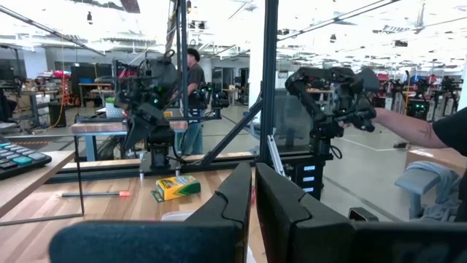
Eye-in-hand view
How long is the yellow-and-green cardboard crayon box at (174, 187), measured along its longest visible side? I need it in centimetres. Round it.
11 cm
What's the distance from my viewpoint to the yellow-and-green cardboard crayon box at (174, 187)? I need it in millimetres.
590 mm
